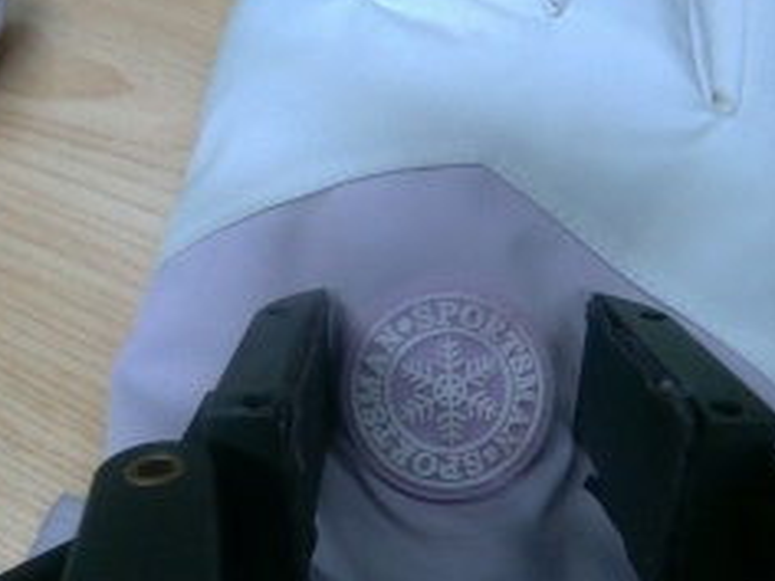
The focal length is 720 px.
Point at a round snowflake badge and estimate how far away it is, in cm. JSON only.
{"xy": [448, 398], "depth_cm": 9.8}
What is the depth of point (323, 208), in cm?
10.7
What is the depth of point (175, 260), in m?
0.108
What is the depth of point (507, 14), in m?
0.127
